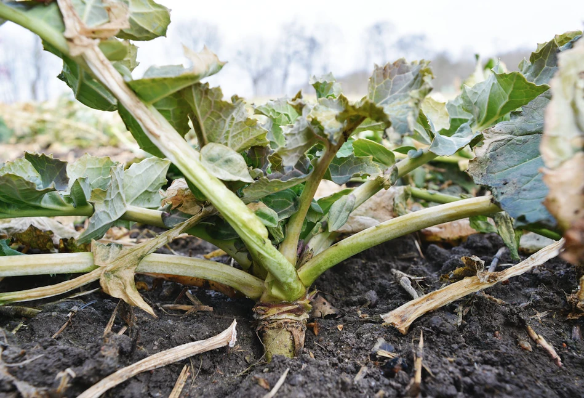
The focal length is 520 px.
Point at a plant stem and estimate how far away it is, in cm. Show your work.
Pixel: (394, 233)
Edge pixels: (300, 268), (492, 198)
Size in pixels = sqrt((492 - 300)^2 + (268 - 198)^2) = 204 px
Real size: about 9.7 cm
Distance = focal length * real size / size in pixels = 520 * 9.7 / 204 = 24.7 cm
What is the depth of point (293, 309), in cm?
23.8
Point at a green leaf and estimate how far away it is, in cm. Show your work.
Pixel: (515, 164)
Edge pixels: (512, 113), (519, 225)
Size in pixels = sqrt((519 - 512)^2 + (225 - 113)^2) = 112 px
Real size: about 4.8 cm
Distance = focal length * real size / size in pixels = 520 * 4.8 / 112 = 22.3 cm
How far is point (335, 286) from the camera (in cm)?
29.4
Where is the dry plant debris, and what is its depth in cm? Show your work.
Pixel: (464, 289)
Edge pixels: (386, 321), (563, 243)
Size in pixels = sqrt((563 - 386)^2 + (321 - 243)^2) = 193 px
Real size: about 9.1 cm
Distance = focal length * real size / size in pixels = 520 * 9.1 / 193 = 24.5 cm
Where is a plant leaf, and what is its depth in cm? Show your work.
Pixel: (565, 150)
Edge pixels: (567, 50), (569, 260)
Size in pixels = sqrt((569 - 567)^2 + (260 - 50)^2) = 210 px
Real size: about 6.8 cm
Distance = focal length * real size / size in pixels = 520 * 6.8 / 210 = 16.8 cm
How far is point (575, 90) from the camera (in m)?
0.17
